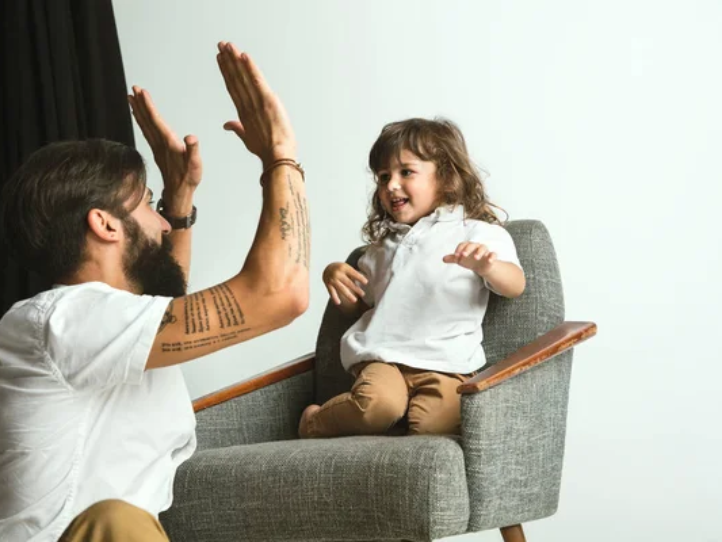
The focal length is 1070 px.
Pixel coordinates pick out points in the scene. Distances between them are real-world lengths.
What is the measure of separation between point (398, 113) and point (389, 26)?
0.27 metres

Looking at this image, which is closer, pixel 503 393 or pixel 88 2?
pixel 503 393

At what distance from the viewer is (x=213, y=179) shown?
3415 mm

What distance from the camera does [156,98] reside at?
3.48m

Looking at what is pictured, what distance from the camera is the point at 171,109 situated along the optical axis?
11.4 ft

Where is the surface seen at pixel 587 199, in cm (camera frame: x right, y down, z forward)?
(66, -21, 312)

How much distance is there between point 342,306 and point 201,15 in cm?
133

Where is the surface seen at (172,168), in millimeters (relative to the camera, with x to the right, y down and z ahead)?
(-350, -190, 1984)

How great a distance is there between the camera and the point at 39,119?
328cm

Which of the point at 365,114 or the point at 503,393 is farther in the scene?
the point at 365,114

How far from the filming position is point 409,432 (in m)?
2.29

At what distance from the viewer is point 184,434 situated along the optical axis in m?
1.76

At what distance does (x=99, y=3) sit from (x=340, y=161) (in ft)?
2.99

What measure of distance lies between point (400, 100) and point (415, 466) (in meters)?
1.65

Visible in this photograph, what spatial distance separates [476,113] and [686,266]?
0.75 metres

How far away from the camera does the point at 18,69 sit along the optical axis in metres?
3.27

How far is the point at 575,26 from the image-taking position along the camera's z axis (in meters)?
3.12

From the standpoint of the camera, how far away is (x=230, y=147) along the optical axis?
11.2 ft

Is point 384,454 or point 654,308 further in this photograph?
point 654,308

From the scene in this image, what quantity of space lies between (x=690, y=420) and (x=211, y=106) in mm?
1752

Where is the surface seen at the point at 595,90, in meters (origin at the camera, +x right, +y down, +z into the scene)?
(0.68, -0.52, 3.11)
